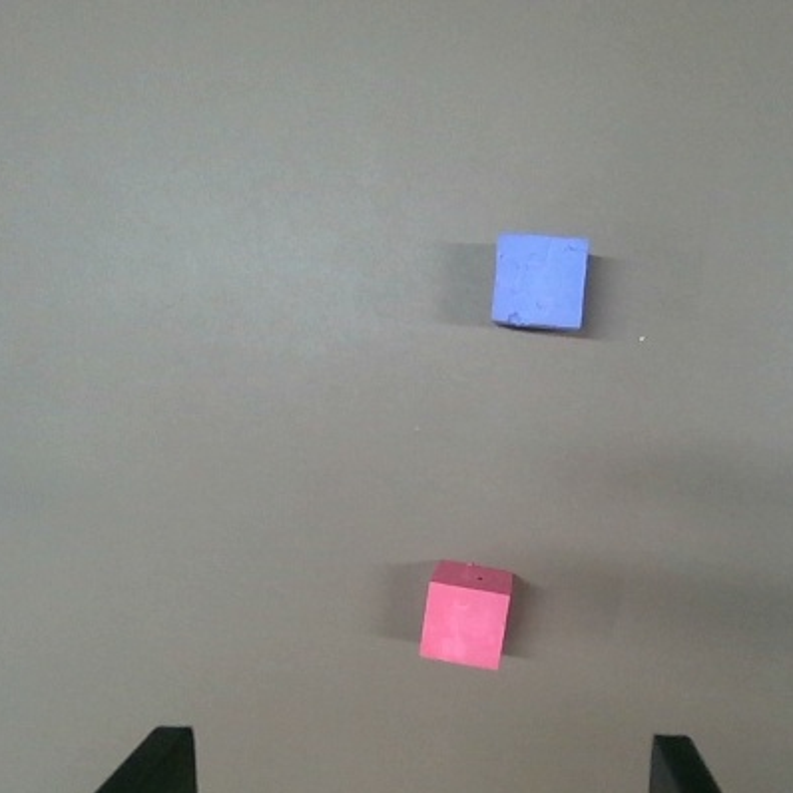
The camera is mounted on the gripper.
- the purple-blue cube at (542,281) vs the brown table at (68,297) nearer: purple-blue cube
